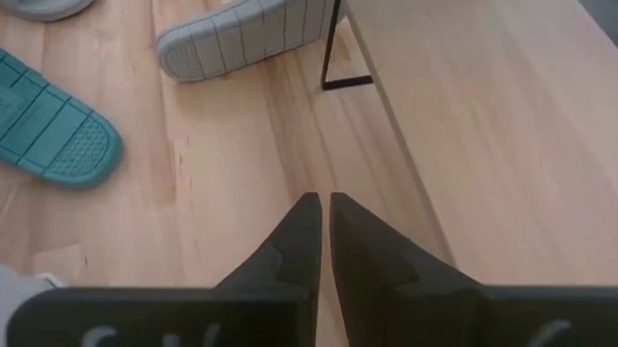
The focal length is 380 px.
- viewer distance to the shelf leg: 456 mm.
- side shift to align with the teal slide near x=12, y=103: Left by 285 mm.
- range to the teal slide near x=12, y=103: 366 mm.
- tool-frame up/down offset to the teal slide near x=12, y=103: Down by 39 mm.
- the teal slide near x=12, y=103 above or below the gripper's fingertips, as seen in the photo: Above.
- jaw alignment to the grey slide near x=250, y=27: Left by 57 mm / up by 27 mm.
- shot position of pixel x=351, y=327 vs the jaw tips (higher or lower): Lower.
